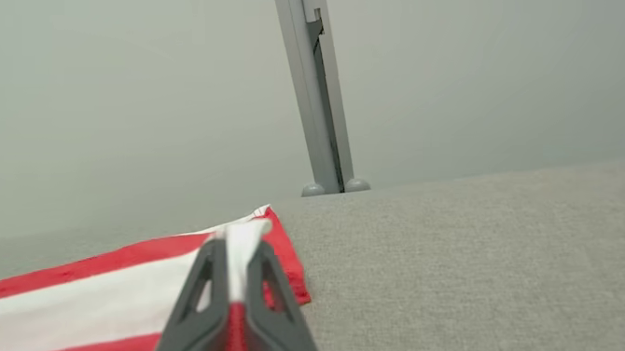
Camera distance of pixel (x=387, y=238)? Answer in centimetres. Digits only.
34.6
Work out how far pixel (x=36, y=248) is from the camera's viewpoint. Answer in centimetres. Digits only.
46.8
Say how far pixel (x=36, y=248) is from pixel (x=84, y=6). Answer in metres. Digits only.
0.411
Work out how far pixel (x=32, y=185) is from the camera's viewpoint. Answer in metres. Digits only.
0.847
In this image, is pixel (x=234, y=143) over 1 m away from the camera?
Nope.
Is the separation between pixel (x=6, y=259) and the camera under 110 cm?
Yep.
